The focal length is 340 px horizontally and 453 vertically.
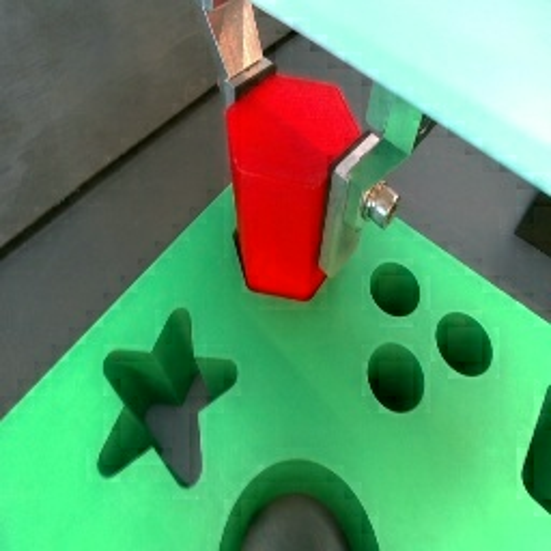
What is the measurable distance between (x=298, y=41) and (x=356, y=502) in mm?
334

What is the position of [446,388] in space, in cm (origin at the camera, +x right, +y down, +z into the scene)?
(6.7, 3.2, 12.7)

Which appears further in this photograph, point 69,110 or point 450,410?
point 69,110

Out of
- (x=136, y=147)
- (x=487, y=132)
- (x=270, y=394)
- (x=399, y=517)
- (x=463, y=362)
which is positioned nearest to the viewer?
(x=487, y=132)

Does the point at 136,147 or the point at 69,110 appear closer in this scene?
the point at 69,110

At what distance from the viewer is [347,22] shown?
0.074 m

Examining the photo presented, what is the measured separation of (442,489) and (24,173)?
28.6 centimetres

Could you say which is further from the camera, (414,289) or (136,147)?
(136,147)

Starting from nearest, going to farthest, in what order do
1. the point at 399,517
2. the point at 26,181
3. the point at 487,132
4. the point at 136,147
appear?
the point at 487,132, the point at 399,517, the point at 26,181, the point at 136,147

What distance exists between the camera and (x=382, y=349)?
138 millimetres

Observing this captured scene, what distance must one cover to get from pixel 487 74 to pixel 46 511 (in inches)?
6.17

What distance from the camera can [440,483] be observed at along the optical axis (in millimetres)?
112

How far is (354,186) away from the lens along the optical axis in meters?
0.105

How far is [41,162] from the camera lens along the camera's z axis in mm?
243

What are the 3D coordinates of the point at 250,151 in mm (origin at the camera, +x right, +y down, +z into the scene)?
(-6, -33, 117)

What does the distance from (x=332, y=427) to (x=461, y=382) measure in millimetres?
52

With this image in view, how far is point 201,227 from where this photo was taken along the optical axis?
17.0cm

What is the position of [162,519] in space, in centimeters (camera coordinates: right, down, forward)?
(-3.6, 6.1, 11.2)

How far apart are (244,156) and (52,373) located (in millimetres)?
104

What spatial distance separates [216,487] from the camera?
0.377 feet

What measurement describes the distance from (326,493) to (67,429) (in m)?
0.100

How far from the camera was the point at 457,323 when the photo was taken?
145 mm

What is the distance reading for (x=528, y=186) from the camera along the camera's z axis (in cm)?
24.3
